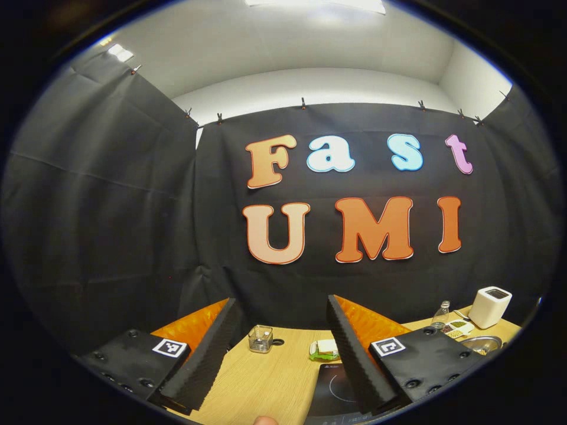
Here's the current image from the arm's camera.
Seen from the camera, of the point at (x=256, y=207) and the point at (x=153, y=189) the further one is the point at (x=256, y=207).
Measured in 3D, the distance from the point at (x=364, y=154) to the point at (x=256, y=207) is 61.6cm.
Between the point at (x=336, y=131) and the point at (x=333, y=203), the distance is 46.1cm.
Checking the point at (x=215, y=189) against the point at (x=292, y=233), the farther from the camera turns out to be the point at (x=215, y=189).
From the viewpoint of this photo, the point at (x=336, y=131) is 90.4cm away.
The camera sees the point at (x=364, y=154) at a depth of 82.9cm.
